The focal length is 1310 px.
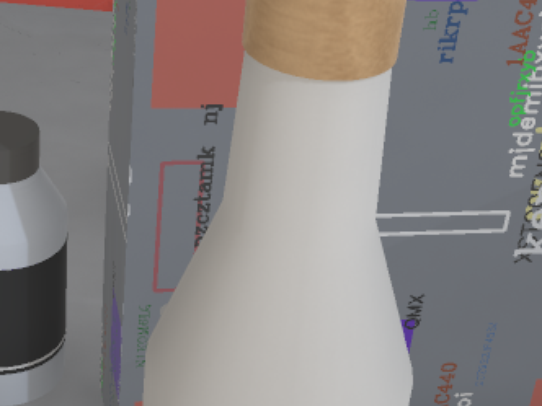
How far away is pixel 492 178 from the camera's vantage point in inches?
16.55

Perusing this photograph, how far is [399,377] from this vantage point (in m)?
0.28

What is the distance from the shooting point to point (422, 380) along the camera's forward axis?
0.46 metres

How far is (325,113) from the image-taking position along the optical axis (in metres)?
0.24
